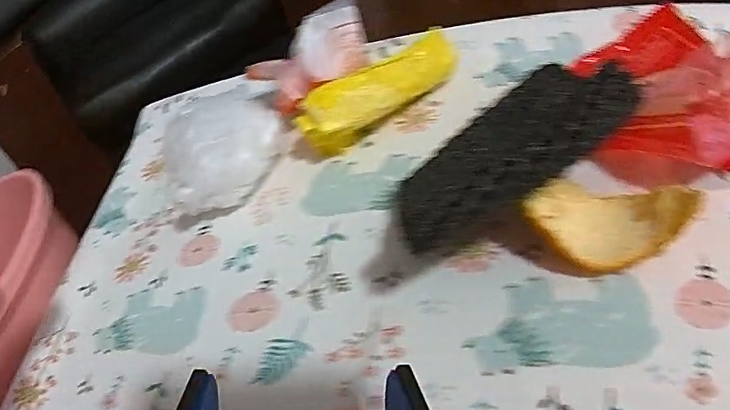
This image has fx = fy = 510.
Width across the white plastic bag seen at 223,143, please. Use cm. Something like 6.4cm.
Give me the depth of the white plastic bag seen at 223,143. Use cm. 24.1cm.
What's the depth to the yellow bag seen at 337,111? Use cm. The yellow bag seen at 337,111 sits about 23.7cm away.
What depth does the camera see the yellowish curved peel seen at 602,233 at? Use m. The depth is 0.160m.
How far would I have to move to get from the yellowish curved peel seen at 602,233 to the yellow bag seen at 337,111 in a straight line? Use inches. 5.3in
